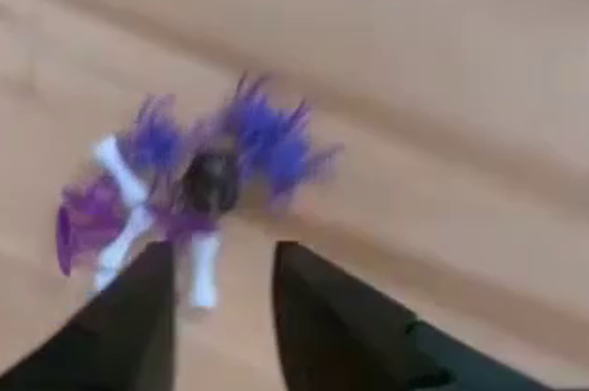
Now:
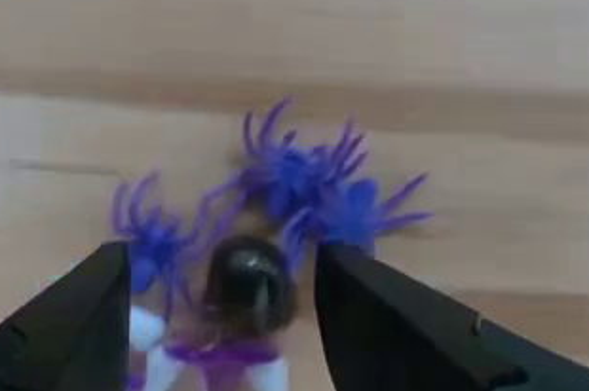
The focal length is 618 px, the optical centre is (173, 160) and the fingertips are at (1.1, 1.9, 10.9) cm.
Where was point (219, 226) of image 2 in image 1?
[204, 140]
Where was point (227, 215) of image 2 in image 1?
[210, 134]
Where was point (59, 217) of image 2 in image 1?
[100, 102]
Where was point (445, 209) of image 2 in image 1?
[348, 174]
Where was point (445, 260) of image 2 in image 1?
[338, 205]
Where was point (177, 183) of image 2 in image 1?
[185, 105]
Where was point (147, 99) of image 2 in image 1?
[181, 46]
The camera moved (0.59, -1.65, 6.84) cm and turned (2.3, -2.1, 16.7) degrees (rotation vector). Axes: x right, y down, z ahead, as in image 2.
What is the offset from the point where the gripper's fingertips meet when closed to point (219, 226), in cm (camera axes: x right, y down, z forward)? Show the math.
In image 1: (204, 140)
Lens distortion: small
With the camera's turn undone = (204, 140) rotated by (-2.3, 2.1, -16.7) degrees = (223, 153)
Disparity in y = 153 − 226 = -73 px
Pixels from centre = 153 − 160 = -7 px
Depth = (focal length × move down − pixels from centre × move ahead) ÷ disparity = (618 × (-1.65) − (-7) × 6.84) ÷ (-73) = (-1019.7 − (-47.88)) ÷ (-73) = -971.82 ÷ (-73) = 13.3 cm
Right of the camera = (x − centre x) × depth ÷ focal length = (219 − 173) × 13.3 ÷ 618 = 1.0 cm
Down from the camera = (y − centre y) × depth ÷ focal length = (226 − 160) × 13.3 ÷ 618 = 1.4 cm
From the fingertips = (right, down, depth) − fingertips = (1.0, 1.4, 13.3) − (1.1, 1.9, 10.9) = (-0.1, -0.5, 2.4) cm
Between the fingers? no
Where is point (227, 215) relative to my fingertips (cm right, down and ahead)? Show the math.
In image 1: (210, 134)
Lens distortion: small
With the camera's turn undone = (210, 134) rotated by (-2.3, 2.1, -16.7) degrees = (227, 146)
Disparity in y = 146 − 215 = -69 px
Pixels from centre = 146 − 160 = -14 px
Depth = (focal length × move down − pixels from centre × move ahead) ÷ disparity = (618 × (-1.65) − (-14) × 6.84) ÷ (-69) = (-1019.7 − (-95.76)) ÷ (-69) = -923.94 ÷ (-69) = 13.4 cm
Right of the camera = (x − centre x) × depth ÷ focal length = (227 − 173) × 13.4 ÷ 618 = 1.2 cm
Down from the camera = (y − centre y) × depth ÷ focal length = (215 − 160) × 13.4 ÷ 618 = 1.2 cm
From the fingertips = (right, down, depth) − fingertips = (1.2, 1.2, 13.4) − (1.1, 1.9, 10.9) = (0.1, -0.7, 2.5) cm
Between the fingers? no
